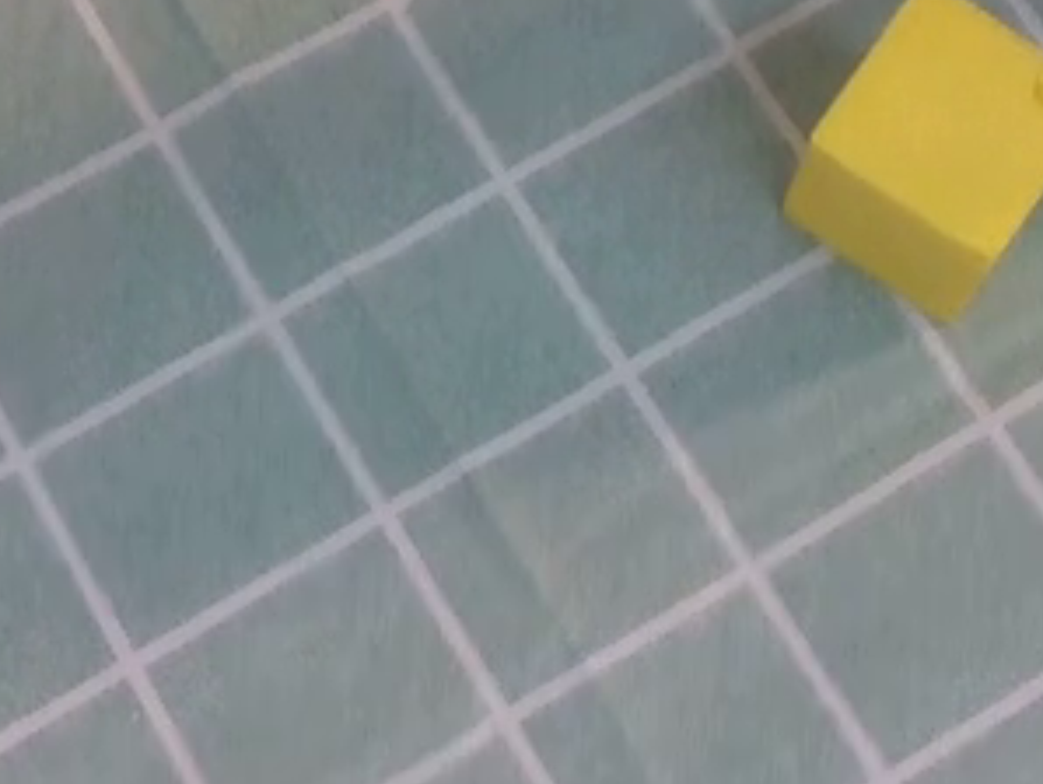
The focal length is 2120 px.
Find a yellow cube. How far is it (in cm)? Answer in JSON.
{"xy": [960, 120], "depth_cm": 33.5}
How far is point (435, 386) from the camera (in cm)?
36.0
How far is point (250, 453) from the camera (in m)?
0.357
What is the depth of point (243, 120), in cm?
37.4
